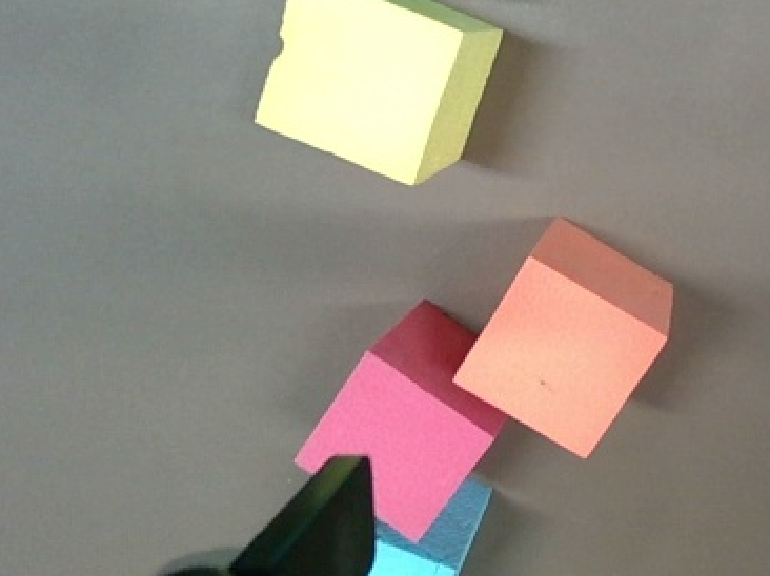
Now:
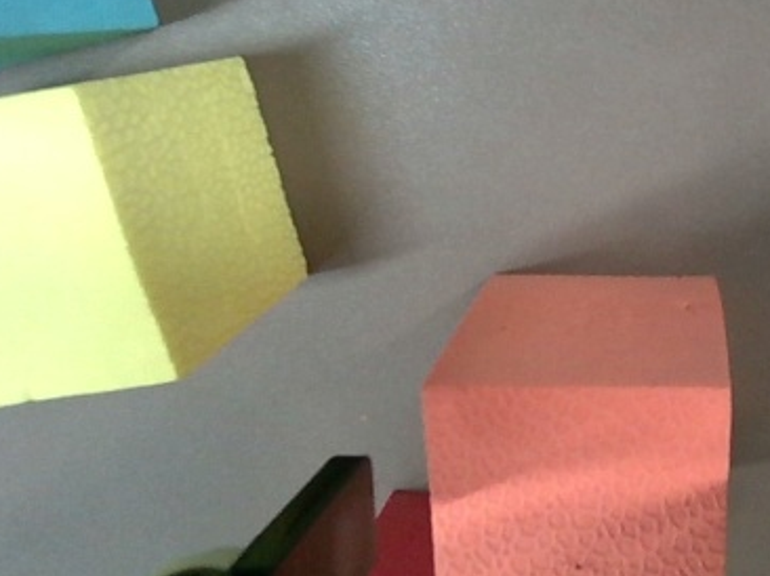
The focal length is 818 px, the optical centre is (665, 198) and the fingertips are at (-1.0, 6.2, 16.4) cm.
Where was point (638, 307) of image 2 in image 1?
[631, 277]
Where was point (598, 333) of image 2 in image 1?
[611, 277]
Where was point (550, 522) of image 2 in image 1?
[544, 353]
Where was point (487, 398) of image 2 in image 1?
[554, 277]
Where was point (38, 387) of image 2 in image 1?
[342, 149]
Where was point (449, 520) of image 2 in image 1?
[498, 324]
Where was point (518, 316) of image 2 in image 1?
[573, 246]
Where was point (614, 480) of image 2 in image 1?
[587, 350]
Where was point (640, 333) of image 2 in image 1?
[631, 288]
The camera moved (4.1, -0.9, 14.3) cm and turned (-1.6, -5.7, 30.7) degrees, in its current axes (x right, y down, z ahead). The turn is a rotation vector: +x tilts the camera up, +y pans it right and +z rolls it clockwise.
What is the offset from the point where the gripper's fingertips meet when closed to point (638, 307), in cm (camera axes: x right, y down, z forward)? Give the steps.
In image 1: (631, 277)
Lens distortion: small
Corrected for the turn = (631, 277) rotated by (1.6, 5.7, -30.7) degrees = (748, 240)
Parallax in x = 748 − 638 = 110 px
Pixels from centre = 748 − 665 = 83 px
Depth = (focal length × move right − pixels from centre × move ahead) / parallax = (818 × 4.1 − 83 × 14.3) / 110 = (3353.8 − 1186.9) / 110 = 2166.9 / 110 = 19.7 cm
Right of the camera = (x − centre x) × depth / focal length = (638 − 665) × 19.7 / 818 = -0.7 cm
Down from the camera = (y − centre y) × depth / focal length = (307 − 198) × 19.7 / 818 = 2.6 cm
Offset = (right, down, depth) − fingertips = (-0.7, 2.6, 19.7) − (-1.0, 6.2, 16.4) = (0.3, -3.6, 3.3) cm
Would the fingertips close on that exact spot? no
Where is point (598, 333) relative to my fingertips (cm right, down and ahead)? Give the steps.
In image 1: (611, 277)
Lens distortion: small
Corrected for the turn = (611, 277) rotated by (1.6, 5.7, -30.7) degrees = (731, 250)
Parallax in x = 731 − 598 = 133 px
Pixels from centre = 731 − 665 = 66 px
Depth = (focal length × move right − pixels from centre × move ahead) / parallax = (818 × 4.1 − 66 × 14.3) / 133 = (3353.8 − 943.8) / 133 = 2410 / 133 = 18.1 cm
Right of the camera = (x − centre x) × depth / focal length = (598 − 665) × 18.1 / 818 = -1.5 cm
Down from the camera = (y − centre y) × depth / focal length = (333 − 198) × 18.1 / 818 = 3.0 cm
Offset = (right, down, depth) − fingertips = (-1.5, 3.0, 18.1) − (-1.0, 6.2, 16.4) = (-0.5, -3.2, 1.7) cm
Would the fingertips close on that exact spot? no
